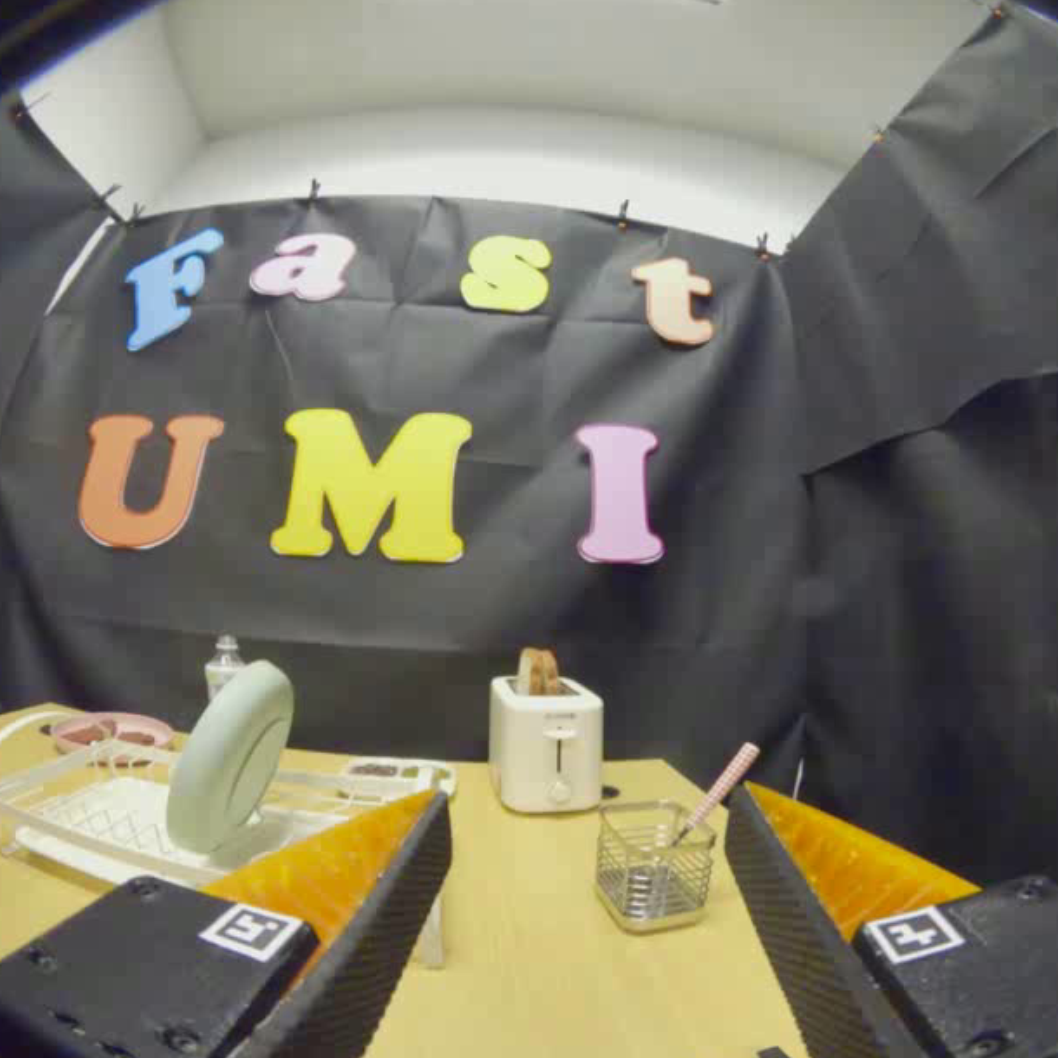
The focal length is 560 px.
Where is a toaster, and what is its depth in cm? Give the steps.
Location: (547, 743)
Endpoints: (489, 744), (600, 744)
Span in the image = 600 - 489 = 111 px
Real span ≈ 13.4 cm
Distance = focal length * real span / span in the image = 560 * 13.4 / 111 = 67.6 cm
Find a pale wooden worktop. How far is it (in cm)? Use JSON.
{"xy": [531, 979], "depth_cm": 27.0}
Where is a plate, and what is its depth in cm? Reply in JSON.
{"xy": [231, 755], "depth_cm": 29.3}
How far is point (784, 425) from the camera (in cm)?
117.5
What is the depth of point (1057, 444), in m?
0.49
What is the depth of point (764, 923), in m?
0.10
